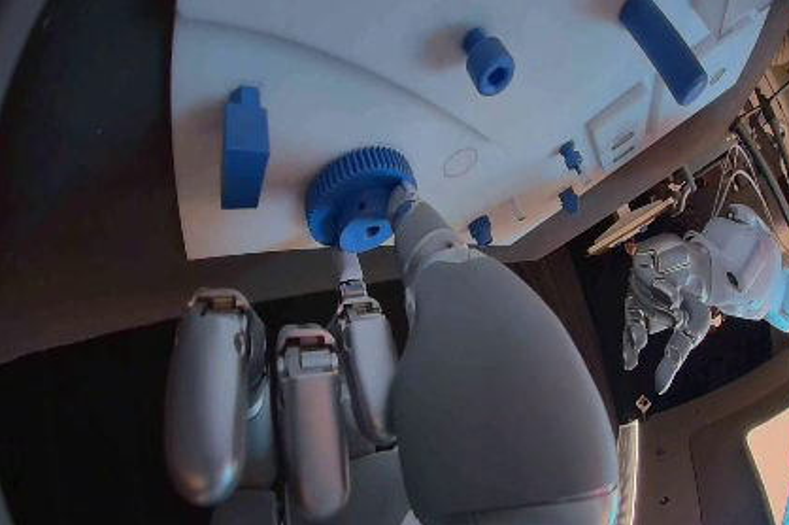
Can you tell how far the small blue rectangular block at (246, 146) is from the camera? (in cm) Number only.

5

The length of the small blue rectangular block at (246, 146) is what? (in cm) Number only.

3

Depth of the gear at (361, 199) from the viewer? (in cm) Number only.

11

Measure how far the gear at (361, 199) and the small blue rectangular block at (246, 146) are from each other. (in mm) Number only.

61

